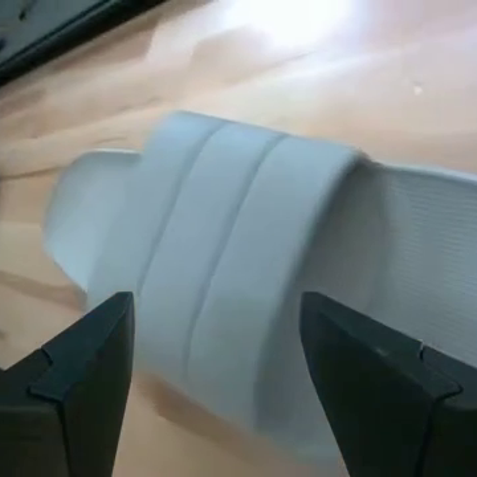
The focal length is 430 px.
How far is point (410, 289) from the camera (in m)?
0.131
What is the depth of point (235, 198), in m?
0.139
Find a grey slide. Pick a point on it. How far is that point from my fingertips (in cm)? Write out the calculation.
Where the fingertips would meet: at (229, 309), depth ≈ 10.9 cm
Grey slide: at (232, 219), depth ≈ 13.7 cm
Forward = object depth − fingertip depth = 13.7 − 10.9 = 2.8 cm
Right of the fingertips ≈ 0.4 cm
Down from the fingertips ≈ -2.4 cm
Total distance = √(forward² + right² + down²) = √(2.8² + 0.4² + (-2.4)²) = 3.7 cm
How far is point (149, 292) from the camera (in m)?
0.148
